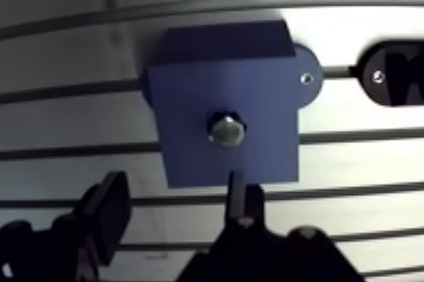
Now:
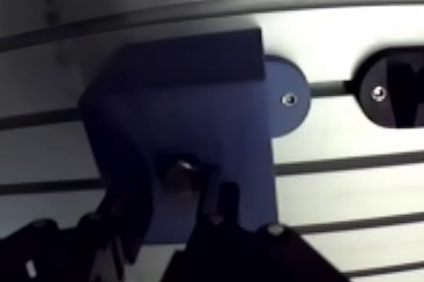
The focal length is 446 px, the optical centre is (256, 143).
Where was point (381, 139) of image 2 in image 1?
[379, 115]
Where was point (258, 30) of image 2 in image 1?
[282, 22]
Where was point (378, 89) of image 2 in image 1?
[377, 73]
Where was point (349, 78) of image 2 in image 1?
[354, 64]
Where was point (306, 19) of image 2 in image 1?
[322, 14]
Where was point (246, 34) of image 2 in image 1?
[273, 24]
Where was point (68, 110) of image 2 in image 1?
[121, 81]
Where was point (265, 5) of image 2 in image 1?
[288, 1]
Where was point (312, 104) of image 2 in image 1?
[324, 84]
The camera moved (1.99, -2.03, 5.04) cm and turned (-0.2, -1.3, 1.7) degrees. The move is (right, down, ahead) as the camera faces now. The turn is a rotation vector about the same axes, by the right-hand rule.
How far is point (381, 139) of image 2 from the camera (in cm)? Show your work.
Match in image 1: (379, 115)
Lens distortion: too large to triangulate
Depth by eye ≈ 25.4 cm
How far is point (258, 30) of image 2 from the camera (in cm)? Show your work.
Match in image 1: (282, 22)
Lens distortion: too large to triangulate
Depth by eye ≈ 21.6 cm
